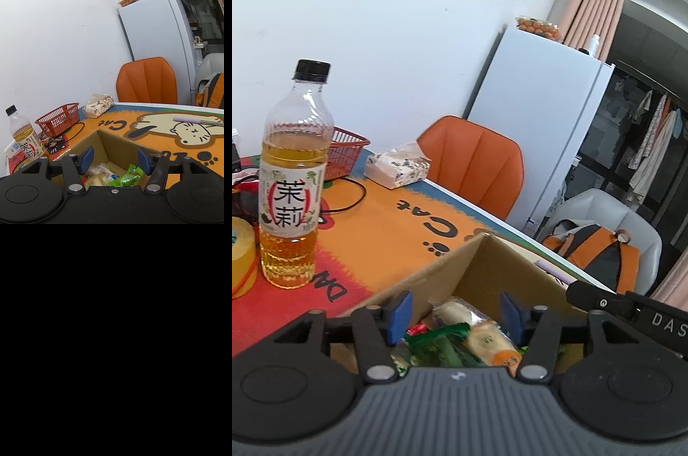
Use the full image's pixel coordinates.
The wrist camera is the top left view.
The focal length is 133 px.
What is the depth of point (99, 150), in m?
0.296
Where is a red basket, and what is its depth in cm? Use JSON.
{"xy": [59, 119], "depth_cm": 53.6}
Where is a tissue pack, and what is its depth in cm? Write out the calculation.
Pixel: (98, 105)
Edge pixels: (84, 114), (109, 95)
Apparent span = √((109 − 84)² + (114 − 95)²) = 31 px
Actual span ≈ 15.3 cm
Depth = focal length × actual span / apparent span = 133 × 15.3 / 31 = 65.6 cm
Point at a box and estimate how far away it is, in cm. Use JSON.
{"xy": [116, 142], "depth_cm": 24.9}
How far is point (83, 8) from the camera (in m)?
0.735
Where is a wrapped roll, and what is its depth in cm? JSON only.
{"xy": [100, 170], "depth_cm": 24.0}
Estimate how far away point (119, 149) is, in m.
0.256
